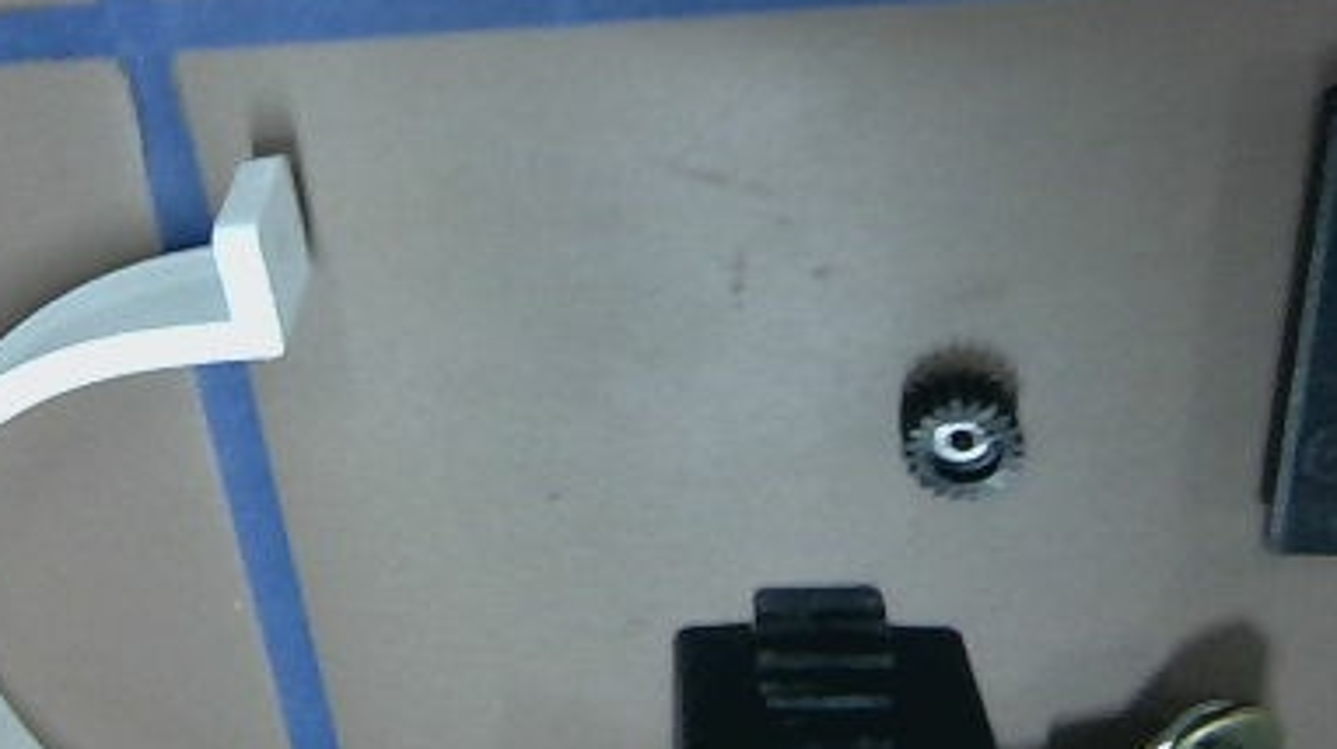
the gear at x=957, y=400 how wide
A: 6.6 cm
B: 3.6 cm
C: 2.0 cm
C
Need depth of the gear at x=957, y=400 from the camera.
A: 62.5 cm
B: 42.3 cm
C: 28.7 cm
C
